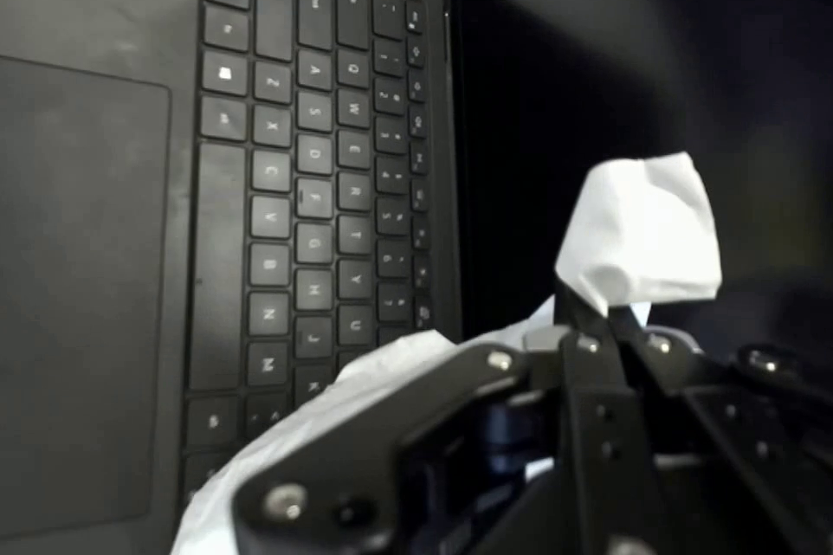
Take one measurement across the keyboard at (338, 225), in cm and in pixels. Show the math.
True size ~ 10.0 cm
Opposite edges: (194, 220), (429, 229)
Size in pixels = sqrt((429 - 194)**2 + (229 - 220)**2) = 235 px
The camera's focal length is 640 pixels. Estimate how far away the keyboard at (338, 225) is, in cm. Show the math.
Depth = focal length * true size / size in pixels = 640 * 10.0 / 235 = 27.2 cm
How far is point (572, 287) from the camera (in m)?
0.156
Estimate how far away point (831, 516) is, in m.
0.074
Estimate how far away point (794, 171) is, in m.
0.192
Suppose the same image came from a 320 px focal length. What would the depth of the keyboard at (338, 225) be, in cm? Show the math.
Depth = focal length * true size / size in pixels = 320 * 10.0 / 235 = 13.6 cm
